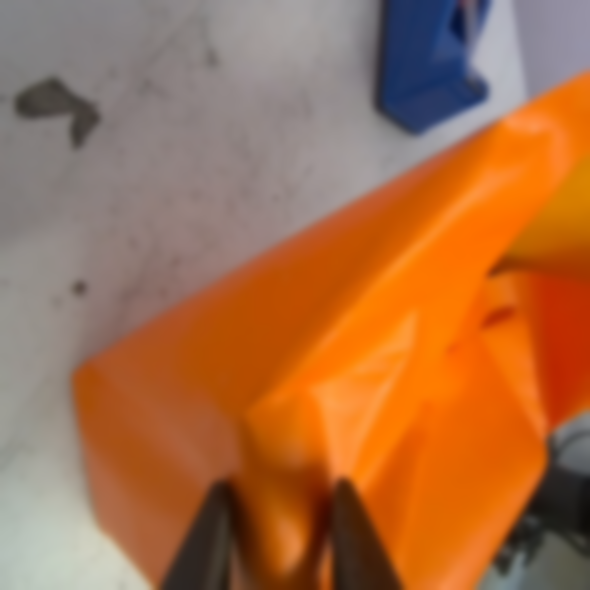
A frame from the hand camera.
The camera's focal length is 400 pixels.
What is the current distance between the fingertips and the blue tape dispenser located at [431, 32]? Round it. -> about 31 cm
